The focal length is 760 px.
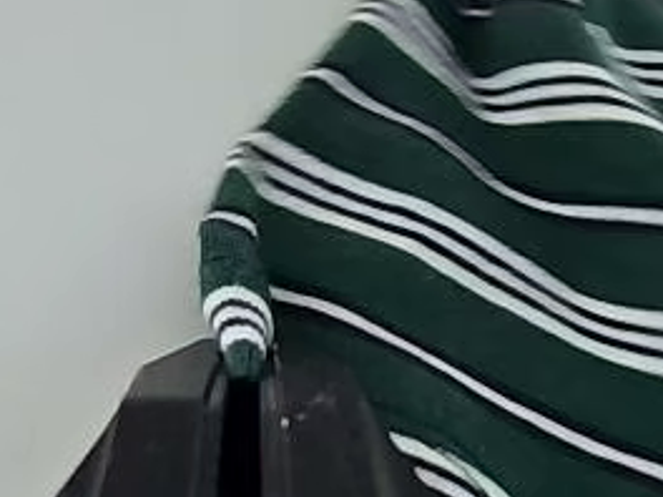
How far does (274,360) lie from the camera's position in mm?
80

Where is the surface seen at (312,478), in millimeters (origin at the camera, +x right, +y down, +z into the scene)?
(-2, 19, 63)

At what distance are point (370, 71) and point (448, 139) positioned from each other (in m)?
0.018

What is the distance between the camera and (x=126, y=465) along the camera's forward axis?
63 mm

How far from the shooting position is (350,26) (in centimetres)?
14.6

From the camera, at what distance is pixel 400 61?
139mm

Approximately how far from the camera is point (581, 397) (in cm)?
11.0

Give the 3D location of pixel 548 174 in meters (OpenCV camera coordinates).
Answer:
(0.036, -0.012, 0.132)

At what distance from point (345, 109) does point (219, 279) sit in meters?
0.040

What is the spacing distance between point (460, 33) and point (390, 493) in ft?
0.358

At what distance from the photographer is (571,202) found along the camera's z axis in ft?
0.424

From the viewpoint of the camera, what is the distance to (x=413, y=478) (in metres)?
0.065

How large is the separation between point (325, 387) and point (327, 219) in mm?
45

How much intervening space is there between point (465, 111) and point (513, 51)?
19 mm

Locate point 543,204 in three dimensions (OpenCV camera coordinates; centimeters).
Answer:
(3.4, -0.7, 12.9)

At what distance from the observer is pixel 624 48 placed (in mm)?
168

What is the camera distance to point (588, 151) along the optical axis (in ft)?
0.437
